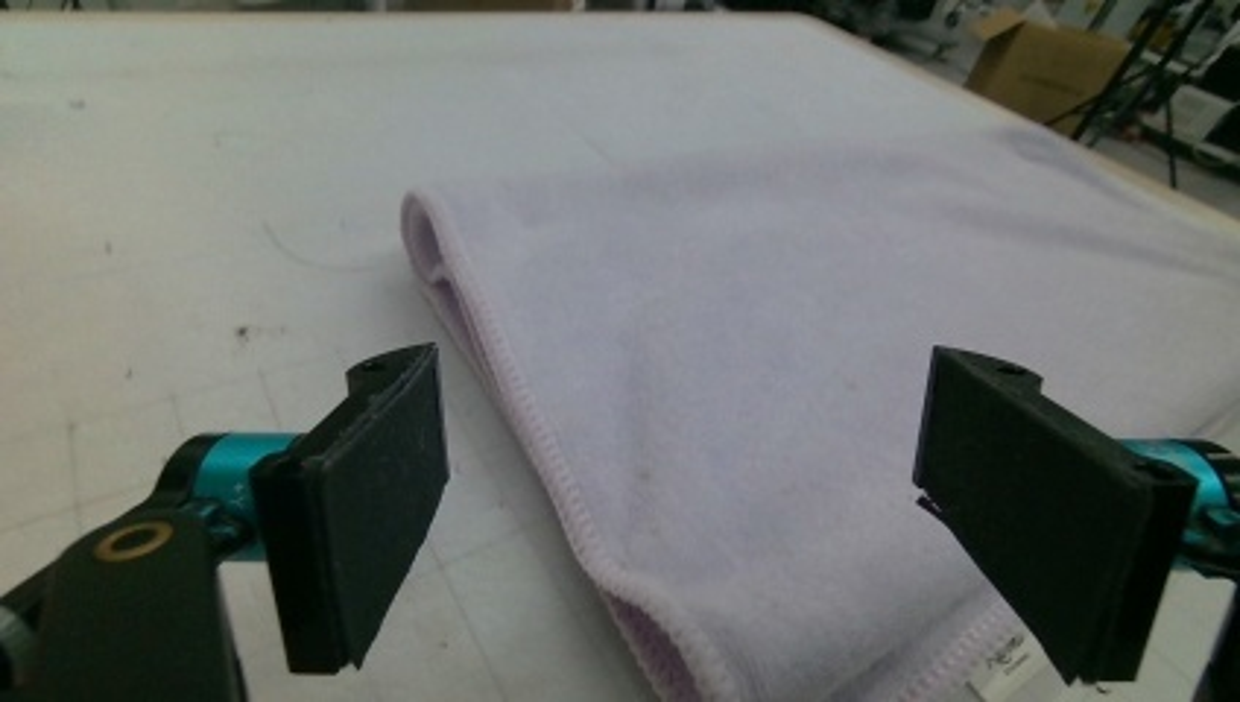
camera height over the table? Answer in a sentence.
The camera is at 132 mm.
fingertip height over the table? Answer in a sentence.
I'd estimate 52 mm.
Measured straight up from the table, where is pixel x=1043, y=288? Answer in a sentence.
It's 0 mm up.
